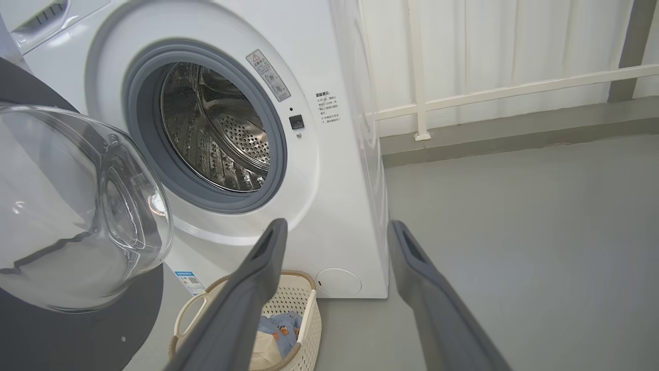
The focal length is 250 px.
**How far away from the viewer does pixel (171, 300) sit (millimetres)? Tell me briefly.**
From the viewpoint of this photo, pixel (171, 300) is 765 mm away.

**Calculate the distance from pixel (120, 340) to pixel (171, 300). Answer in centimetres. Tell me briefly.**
Taking depth into account, pixel (120, 340) and pixel (171, 300) are 47.4 cm apart.

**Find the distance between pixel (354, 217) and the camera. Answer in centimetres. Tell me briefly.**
Pixel (354, 217) is at a depth of 46.2 cm.

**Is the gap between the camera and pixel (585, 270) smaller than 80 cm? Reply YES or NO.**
YES

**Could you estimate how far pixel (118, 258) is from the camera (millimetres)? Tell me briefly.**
In camera coordinates, pixel (118, 258) has a depth of 338 mm.

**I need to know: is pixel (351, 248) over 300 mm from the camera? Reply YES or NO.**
YES

